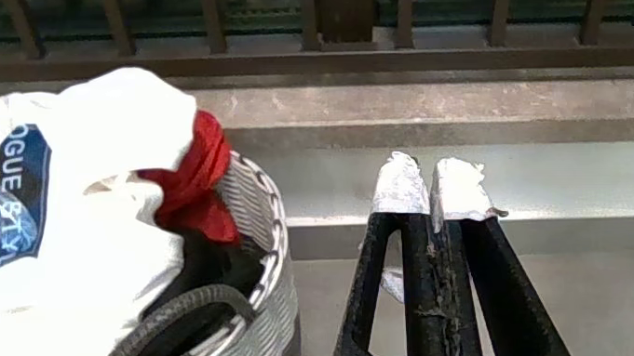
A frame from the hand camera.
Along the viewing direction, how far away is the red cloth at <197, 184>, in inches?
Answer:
24.1 inches.
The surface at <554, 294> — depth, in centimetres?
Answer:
86.8 centimetres.
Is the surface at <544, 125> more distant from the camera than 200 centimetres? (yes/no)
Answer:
No.
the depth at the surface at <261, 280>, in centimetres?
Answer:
55.1 centimetres.
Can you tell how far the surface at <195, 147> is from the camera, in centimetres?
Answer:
59.0 centimetres.
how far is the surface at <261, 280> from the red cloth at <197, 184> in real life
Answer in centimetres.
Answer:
12.4 centimetres.
